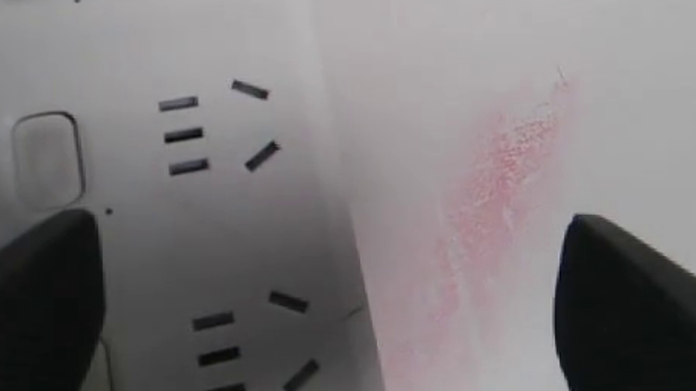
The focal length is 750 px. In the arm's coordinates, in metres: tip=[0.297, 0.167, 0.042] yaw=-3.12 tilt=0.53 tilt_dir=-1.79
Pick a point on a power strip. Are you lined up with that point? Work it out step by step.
Power strip: at (134, 71)
Spot straight below the gripper: (310, 291)
Error right in the picture ≈ -0.034 m
Error up in the picture ≈ 0.042 m
Picture right, in the arm's axes = (cos(yaw), sin(yaw)) = (cos(-3.12), sin(-3.12)) = (-1.000, -0.022)
Picture up, in the arm's axes = (-sin(yaw), cos(yaw)) = (0.022, -1.000)
Move = error right × picture right + error up × picture up = -0.034 × (-1.000, -0.022) + 0.042 × (0.022, -1.000) = (0.035, -0.041) m
Goal = tip + move = (0.297, 0.167) + (0.035, -0.041) = (0.332, 0.126) m
Length of the move = √(0.035² + (-0.041)²) = 0.054 m
Lined up (within 0.02 m)? 0.054 ≥ 0.02, so no
